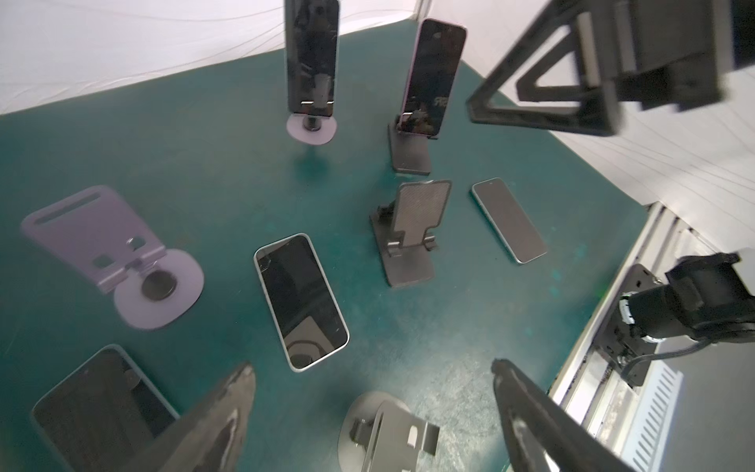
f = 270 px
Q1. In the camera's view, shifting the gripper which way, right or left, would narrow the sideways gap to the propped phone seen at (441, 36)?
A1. right

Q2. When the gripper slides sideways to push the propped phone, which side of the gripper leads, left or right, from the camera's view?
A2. right

